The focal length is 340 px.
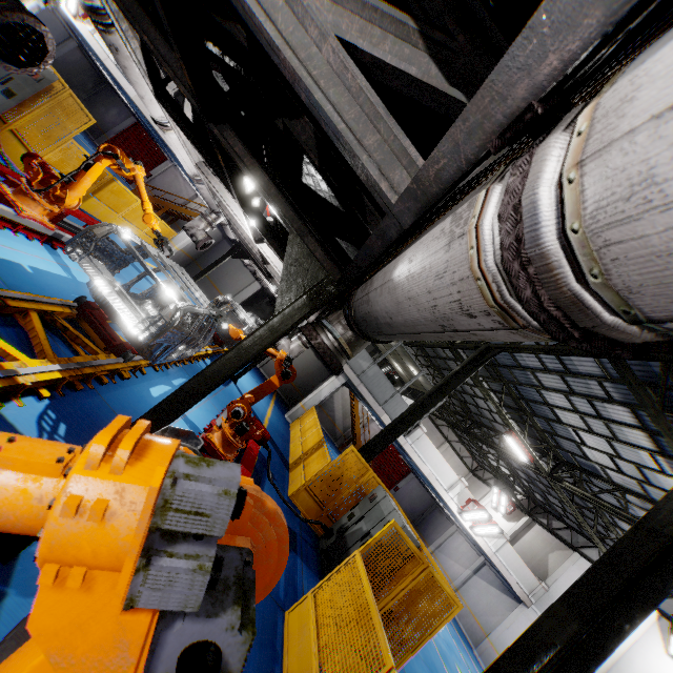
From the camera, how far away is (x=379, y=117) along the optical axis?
4.17 ft

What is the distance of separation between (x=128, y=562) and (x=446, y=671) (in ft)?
50.9

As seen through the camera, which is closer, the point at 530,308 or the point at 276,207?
the point at 530,308

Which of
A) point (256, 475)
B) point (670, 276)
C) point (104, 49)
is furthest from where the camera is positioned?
point (104, 49)

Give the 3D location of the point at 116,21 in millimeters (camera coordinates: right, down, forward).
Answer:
(-2509, -3587, 3832)

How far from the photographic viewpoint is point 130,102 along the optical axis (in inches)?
768

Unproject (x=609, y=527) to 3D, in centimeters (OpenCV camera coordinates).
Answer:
(1291, 903, 1592)

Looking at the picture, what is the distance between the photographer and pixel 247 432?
650cm

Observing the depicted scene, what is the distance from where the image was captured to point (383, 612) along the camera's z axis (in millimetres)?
5559

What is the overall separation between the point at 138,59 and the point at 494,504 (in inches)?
1210

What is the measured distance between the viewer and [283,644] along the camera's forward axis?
4.81m

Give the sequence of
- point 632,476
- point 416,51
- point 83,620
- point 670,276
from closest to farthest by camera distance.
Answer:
point 670,276, point 83,620, point 416,51, point 632,476

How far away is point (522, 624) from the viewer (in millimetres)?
18203

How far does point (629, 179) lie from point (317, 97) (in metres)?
1.13

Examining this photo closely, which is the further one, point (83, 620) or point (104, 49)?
point (104, 49)

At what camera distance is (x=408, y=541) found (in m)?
5.61

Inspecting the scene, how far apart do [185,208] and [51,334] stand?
85.5 feet

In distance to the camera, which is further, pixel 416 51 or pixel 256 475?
pixel 256 475

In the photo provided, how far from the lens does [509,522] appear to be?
79.6ft

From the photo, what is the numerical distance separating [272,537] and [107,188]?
44.7ft

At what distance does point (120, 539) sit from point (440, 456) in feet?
64.1

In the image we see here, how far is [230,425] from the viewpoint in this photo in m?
6.47

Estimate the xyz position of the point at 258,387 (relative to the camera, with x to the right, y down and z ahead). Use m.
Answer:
(-1.57, 1.02, 6.73)
